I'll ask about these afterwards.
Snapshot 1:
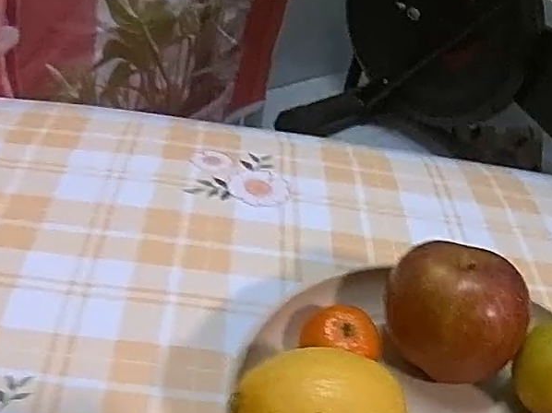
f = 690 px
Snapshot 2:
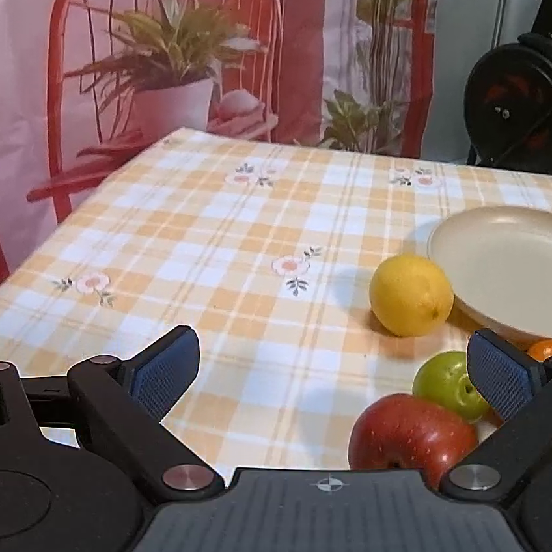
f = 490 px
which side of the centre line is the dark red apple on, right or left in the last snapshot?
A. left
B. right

B. right

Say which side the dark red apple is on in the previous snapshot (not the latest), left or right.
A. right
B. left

A. right

